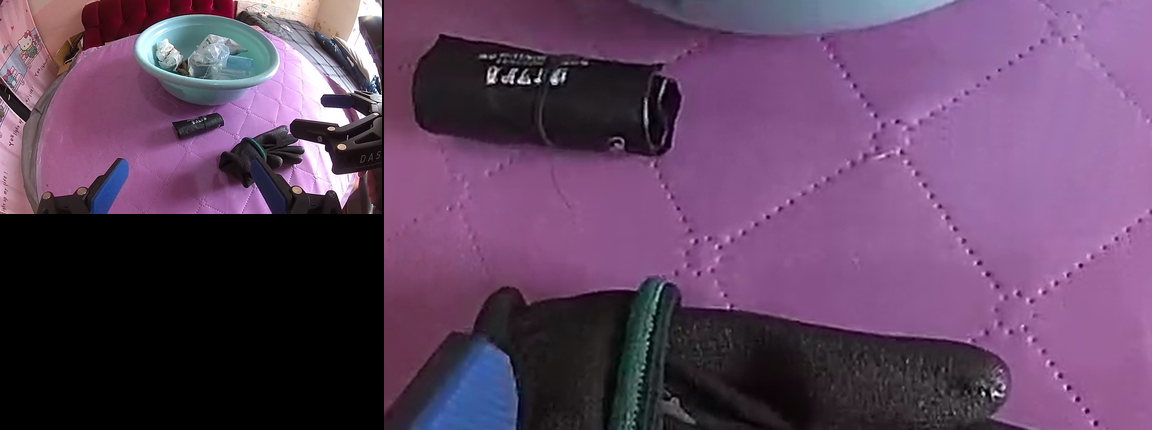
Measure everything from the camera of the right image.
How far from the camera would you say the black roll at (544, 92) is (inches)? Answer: Looks like 9.1 in.
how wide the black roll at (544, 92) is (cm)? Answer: Around 2.6 cm across.
